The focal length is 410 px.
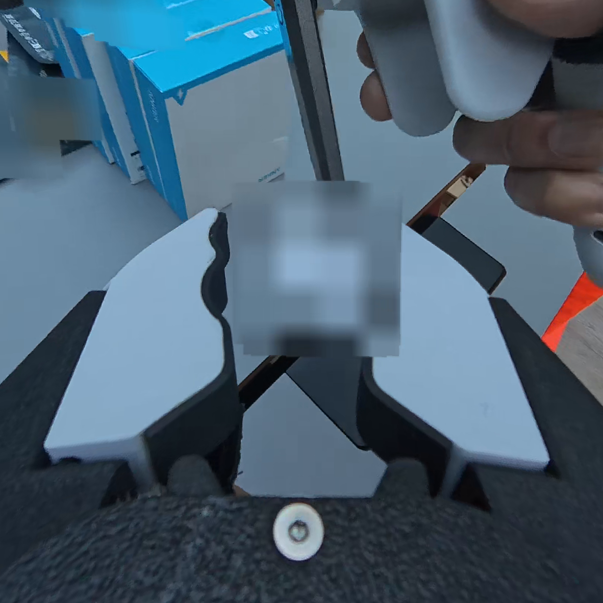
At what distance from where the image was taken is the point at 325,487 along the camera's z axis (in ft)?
1.137

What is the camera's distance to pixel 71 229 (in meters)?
0.401

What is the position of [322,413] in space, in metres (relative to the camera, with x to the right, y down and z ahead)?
(0.018, 0.091, 0.367)

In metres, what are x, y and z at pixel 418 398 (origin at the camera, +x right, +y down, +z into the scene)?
(0.020, 0.015, 0.072)

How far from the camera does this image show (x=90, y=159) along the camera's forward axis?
437mm

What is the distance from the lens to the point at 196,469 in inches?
2.42

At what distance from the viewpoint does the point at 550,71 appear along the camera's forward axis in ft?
0.392

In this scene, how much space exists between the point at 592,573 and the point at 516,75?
95 mm

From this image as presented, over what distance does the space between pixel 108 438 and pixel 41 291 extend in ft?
1.228

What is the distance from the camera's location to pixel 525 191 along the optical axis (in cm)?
13.4

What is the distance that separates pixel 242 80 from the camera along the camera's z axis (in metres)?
0.303

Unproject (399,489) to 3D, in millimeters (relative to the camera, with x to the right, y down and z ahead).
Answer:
(13, 25, 60)

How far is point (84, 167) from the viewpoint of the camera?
431mm

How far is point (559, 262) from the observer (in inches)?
18.20
